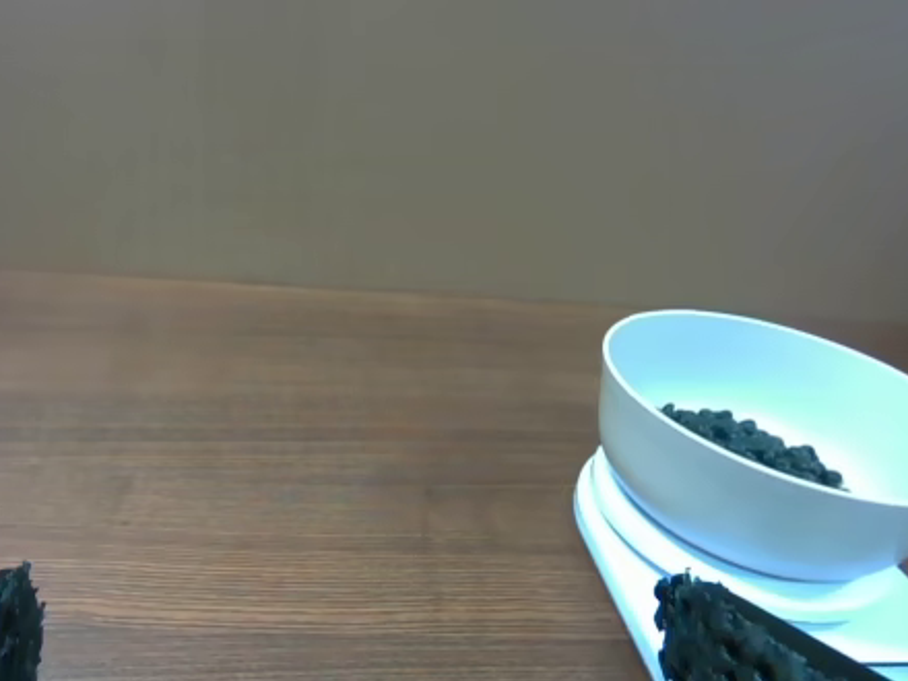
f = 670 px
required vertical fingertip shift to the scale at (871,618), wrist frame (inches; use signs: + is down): +6
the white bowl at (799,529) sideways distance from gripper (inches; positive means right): +7
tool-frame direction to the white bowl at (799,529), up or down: down
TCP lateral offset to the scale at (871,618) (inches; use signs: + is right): +9
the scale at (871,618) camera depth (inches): 12
